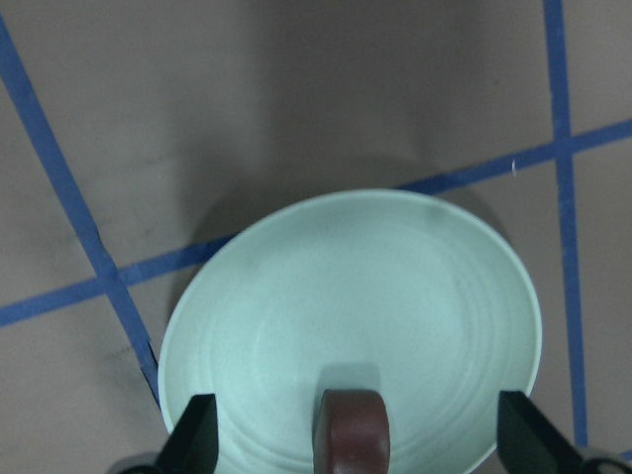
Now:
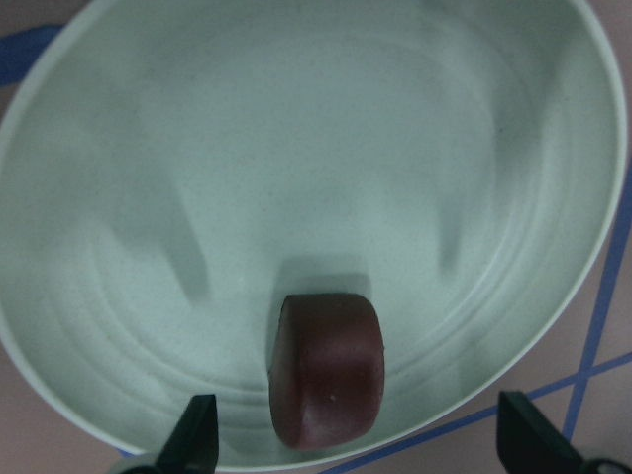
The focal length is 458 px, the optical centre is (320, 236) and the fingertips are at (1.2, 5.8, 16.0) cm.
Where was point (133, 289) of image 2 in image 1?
[229, 382]
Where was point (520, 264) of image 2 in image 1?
[490, 370]
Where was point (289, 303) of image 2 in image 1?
[326, 395]
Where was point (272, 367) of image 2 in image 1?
[315, 440]
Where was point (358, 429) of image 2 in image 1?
out of view
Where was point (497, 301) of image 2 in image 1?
[480, 400]
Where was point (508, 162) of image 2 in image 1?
[467, 300]
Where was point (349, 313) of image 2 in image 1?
[365, 403]
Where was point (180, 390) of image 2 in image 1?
[253, 456]
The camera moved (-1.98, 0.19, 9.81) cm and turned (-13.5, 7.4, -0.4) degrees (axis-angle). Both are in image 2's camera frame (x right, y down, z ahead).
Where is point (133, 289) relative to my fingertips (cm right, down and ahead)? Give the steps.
Match in image 1: (229, 382)
Lens distortion: small
With the camera's turn undone = (229, 382) rotated by (13.5, -7.4, 0.4) degrees = (170, 271)
Parallax in x = 170 − 133 = 37 px
Pixels from centre = 170 − 320 = -150 px
Depth = (focal length × move right − pixels from centre × move ahead) / parallax = (458 × (-1.98) − (-150) × 9.81) / 37 = (-906.84 − (-1471.5)) / 37 = 564.66 / 37 = 15.3 cm
Right of the camera = (x − centre x) × depth / focal length = (133 − 320) × 15.3 / 458 = -6.2 cm
Down from the camera = (y − centre y) × depth / focal length = (289 − 236) × 15.3 / 458 = 1.8 cm
From the fingertips = (right, down, depth) − fingertips = (-6.2, 1.8, 15.3) − (1.2, 5.8, 16.0) = (-7.4, -4.0, -0.7) cm
Between the fingers? no
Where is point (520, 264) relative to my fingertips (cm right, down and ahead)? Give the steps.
Match in image 1: (490, 370)
Lens distortion: small
With the camera's turn undone = (490, 370) rotated by (13.5, -7.4, 0.4) degrees = (420, 256)
Parallax in x = 420 − 520 = -100 px
Pixels from centre = 420 − 320 = 100 px
Depth = (focal length × move right − pixels from centre × move ahead) / parallax = (458 × (-1.98) − 100 × 9.81) / (-100) = (-906.84 − 981) / (-100) = -1887.84 / (-100) = 18.9 cm
Right of the camera = (x − centre x) × depth / focal length = (520 − 320) × 18.9 / 458 = 8.3 cm
Down from the camera = (y − centre y) × depth / focal length = (264 − 236) × 18.9 / 458 = 1.2 cm
From the fingertips = (right, down, depth) − fingertips = (8.3, 1.2, 18.9) − (1.2, 5.8, 16.0) = (7.1, -4.6, 2.9) cm
Between the fingers? no
